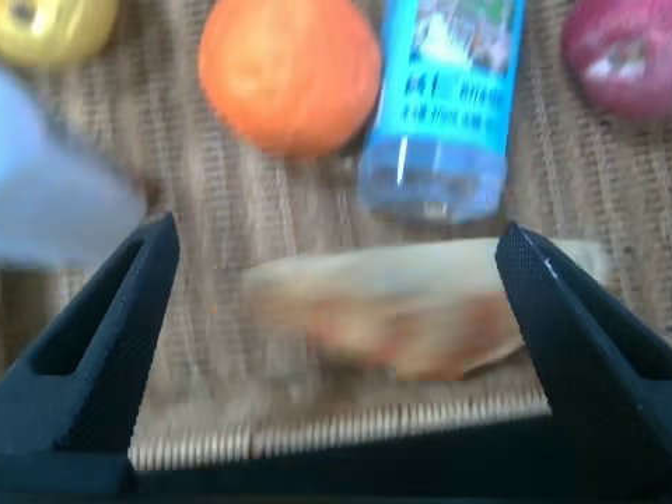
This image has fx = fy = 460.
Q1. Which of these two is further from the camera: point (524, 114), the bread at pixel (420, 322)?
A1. point (524, 114)

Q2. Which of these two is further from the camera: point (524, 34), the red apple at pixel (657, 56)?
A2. point (524, 34)

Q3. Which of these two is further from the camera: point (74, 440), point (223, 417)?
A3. point (223, 417)

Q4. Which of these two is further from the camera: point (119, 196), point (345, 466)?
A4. point (345, 466)

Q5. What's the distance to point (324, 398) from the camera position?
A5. approximately 210 mm

